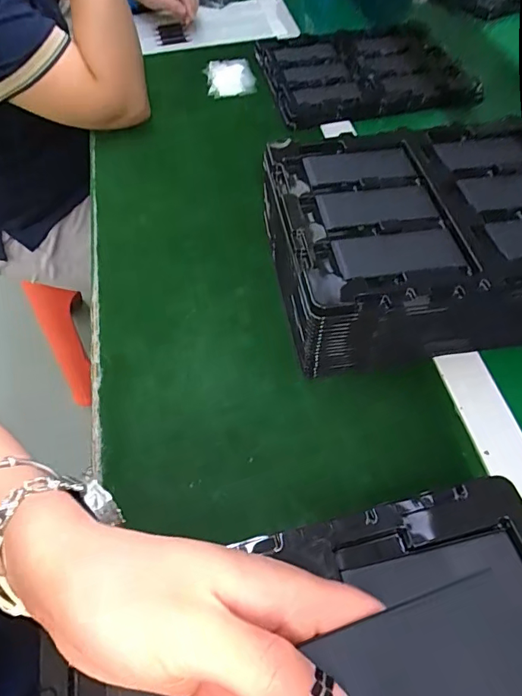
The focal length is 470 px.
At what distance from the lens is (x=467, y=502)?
278 mm

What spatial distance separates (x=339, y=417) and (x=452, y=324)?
117 millimetres

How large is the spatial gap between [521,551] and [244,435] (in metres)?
0.207

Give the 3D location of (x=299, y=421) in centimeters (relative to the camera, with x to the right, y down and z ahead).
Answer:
(3.2, 6.1, 39.1)

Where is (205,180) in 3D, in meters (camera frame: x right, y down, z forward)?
(-0.068, -0.206, 0.576)

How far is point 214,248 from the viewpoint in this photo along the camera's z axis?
505 millimetres

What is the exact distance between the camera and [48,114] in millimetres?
604

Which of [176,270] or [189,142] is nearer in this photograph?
[176,270]

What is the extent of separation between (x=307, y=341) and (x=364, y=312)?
0.049m

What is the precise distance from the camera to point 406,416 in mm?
384

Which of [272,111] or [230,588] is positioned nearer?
[230,588]

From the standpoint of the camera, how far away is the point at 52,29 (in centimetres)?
54.0

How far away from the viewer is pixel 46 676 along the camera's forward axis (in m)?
0.233

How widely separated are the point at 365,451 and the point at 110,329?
0.260 meters

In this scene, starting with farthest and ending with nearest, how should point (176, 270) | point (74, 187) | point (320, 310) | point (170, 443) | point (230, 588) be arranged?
point (74, 187) > point (176, 270) > point (170, 443) > point (320, 310) > point (230, 588)

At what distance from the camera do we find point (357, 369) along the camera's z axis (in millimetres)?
401

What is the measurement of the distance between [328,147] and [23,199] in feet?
1.691

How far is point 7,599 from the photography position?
21.0cm

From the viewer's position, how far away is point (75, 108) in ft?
1.966

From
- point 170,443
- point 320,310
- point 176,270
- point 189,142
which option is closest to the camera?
point 320,310

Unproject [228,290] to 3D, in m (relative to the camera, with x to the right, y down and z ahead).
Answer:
(-0.033, -0.059, 0.475)

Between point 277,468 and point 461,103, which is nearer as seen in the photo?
point 277,468

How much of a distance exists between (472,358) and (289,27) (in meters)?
0.699
